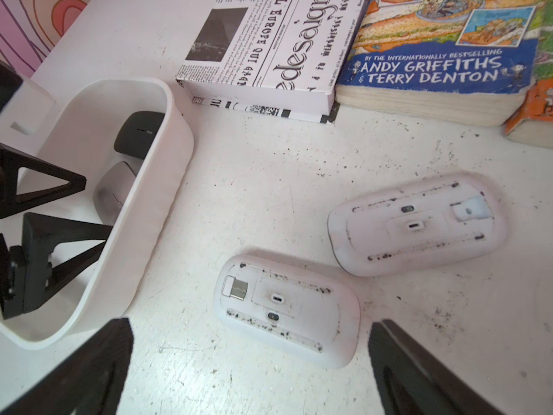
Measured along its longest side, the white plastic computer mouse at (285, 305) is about 11 cm.
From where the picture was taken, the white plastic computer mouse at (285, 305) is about 18 cm away.
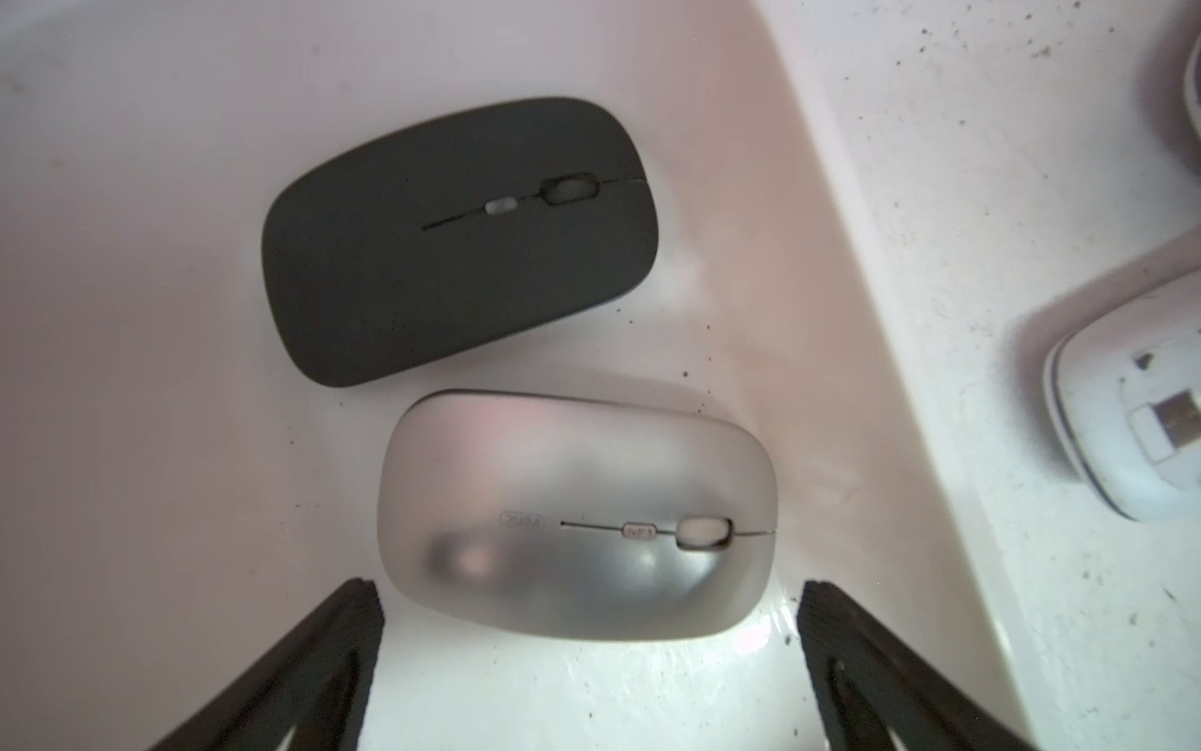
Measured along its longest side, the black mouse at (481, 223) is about 11 cm.
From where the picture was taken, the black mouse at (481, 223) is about 11 cm away.
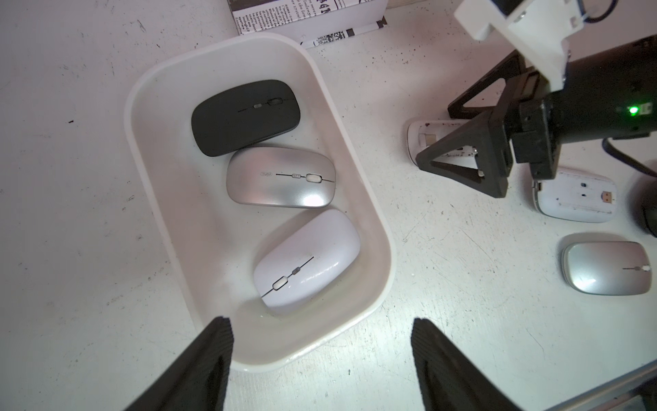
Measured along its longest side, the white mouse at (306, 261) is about 11 cm.
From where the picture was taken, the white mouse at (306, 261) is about 22 cm away.
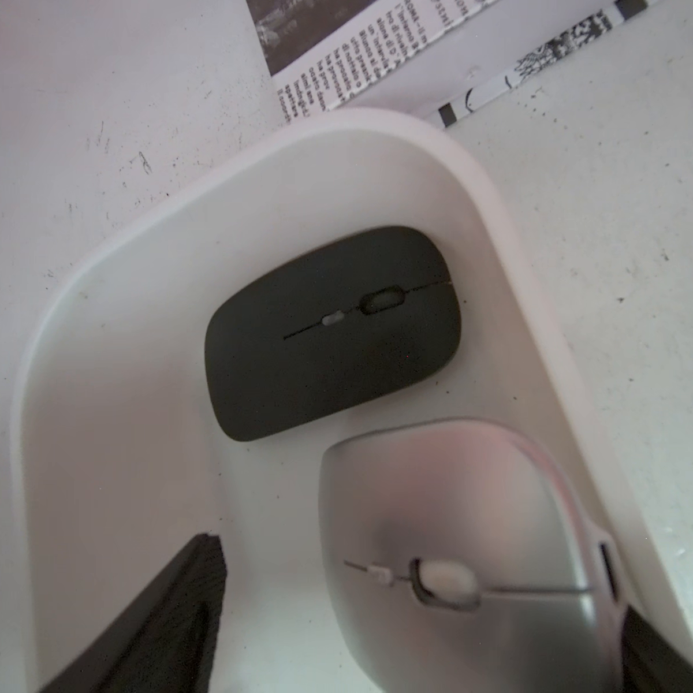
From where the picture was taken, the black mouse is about 14 cm away.
